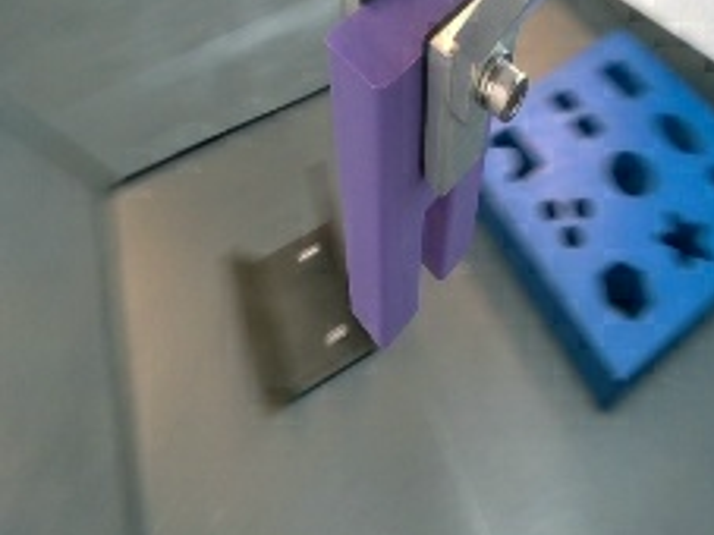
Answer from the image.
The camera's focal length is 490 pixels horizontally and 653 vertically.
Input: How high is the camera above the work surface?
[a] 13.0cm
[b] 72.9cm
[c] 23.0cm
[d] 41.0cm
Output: d
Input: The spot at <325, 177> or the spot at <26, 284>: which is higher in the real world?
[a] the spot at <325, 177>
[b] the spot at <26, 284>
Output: b
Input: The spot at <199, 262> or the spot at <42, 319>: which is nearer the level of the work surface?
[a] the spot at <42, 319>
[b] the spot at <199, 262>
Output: b
